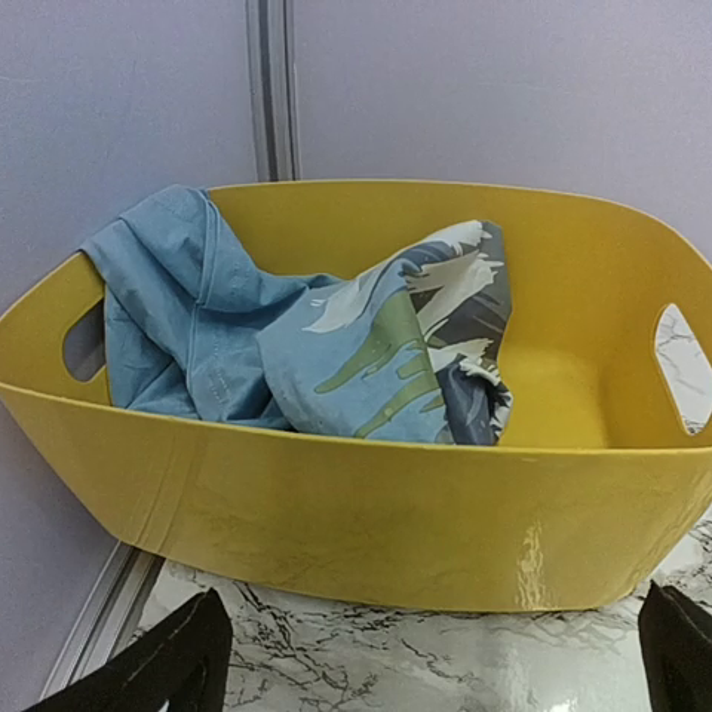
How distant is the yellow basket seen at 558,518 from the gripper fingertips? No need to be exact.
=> approx. 54 mm
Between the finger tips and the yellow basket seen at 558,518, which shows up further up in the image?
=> the yellow basket seen at 558,518
